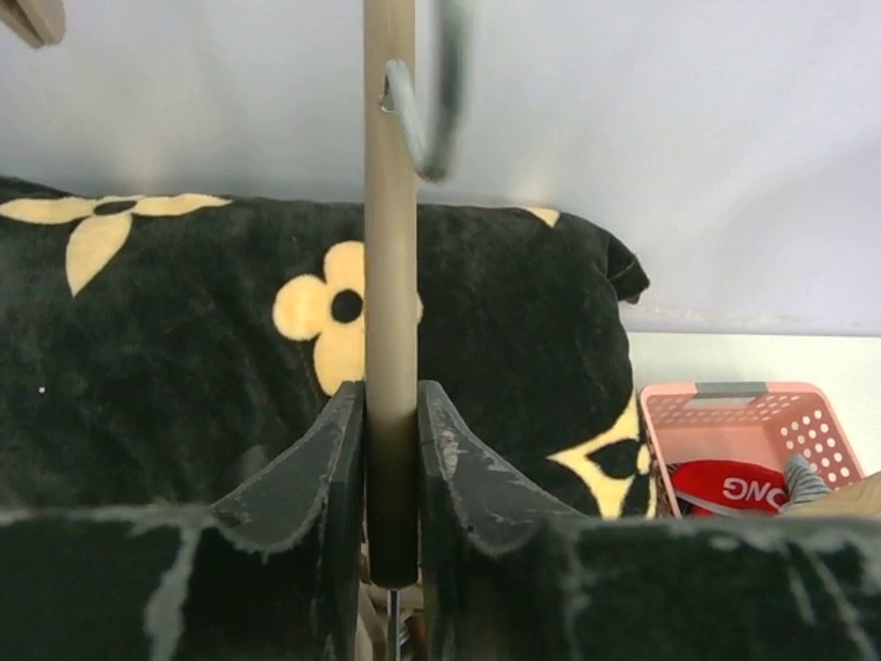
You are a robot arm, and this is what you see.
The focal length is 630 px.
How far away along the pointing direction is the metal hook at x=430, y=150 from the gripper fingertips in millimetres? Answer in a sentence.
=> It's 20 millimetres.
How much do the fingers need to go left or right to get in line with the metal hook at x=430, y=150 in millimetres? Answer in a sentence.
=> My estimate is 8 millimetres right.
